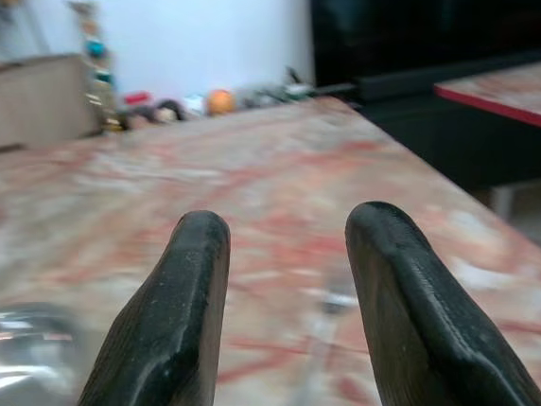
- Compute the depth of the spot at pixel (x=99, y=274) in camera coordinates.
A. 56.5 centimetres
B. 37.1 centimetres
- B
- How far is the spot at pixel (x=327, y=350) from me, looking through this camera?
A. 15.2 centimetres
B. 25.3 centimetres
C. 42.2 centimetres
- B
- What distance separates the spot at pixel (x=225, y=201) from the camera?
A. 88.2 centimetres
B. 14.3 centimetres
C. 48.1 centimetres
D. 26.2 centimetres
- C
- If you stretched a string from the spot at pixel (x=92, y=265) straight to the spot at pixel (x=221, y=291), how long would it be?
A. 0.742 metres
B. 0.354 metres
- B
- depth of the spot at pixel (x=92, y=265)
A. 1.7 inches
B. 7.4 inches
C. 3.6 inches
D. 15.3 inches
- D
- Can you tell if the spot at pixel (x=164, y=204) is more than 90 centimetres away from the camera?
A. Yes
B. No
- B
